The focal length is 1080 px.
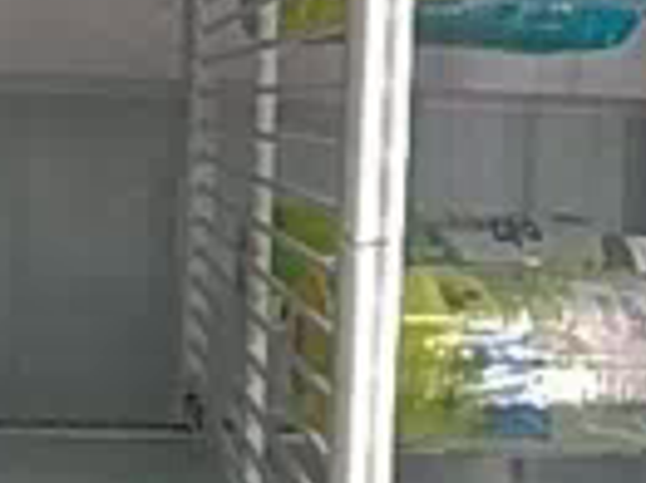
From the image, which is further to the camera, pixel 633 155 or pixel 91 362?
pixel 633 155

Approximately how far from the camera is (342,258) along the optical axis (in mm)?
266

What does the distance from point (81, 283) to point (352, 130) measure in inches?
14.45

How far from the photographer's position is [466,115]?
25.19 inches

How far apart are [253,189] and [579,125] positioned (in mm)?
290

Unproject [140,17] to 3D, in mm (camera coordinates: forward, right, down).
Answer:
(573, -100, -123)

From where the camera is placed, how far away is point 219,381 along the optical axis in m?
0.537

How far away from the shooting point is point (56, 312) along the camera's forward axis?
0.595 metres

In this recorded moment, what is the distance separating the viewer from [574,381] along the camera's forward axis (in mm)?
335

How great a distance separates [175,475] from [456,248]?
176 mm

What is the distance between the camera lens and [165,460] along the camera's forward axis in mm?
538

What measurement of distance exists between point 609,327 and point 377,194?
110mm

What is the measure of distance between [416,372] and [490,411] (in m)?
0.025

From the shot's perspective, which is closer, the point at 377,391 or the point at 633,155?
the point at 377,391

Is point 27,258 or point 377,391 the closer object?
point 377,391

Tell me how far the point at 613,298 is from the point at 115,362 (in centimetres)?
33.0

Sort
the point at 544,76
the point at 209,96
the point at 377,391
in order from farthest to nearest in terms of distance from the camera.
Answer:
the point at 544,76, the point at 209,96, the point at 377,391

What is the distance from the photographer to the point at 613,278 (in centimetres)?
35.7

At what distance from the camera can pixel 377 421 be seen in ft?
0.883

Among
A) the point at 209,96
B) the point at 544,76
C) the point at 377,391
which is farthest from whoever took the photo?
the point at 544,76

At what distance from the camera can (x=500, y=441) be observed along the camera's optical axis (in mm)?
340

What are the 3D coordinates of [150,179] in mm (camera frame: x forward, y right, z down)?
(596, -97, -34)

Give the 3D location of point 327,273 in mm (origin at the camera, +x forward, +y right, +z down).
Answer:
(323, 0, 9)
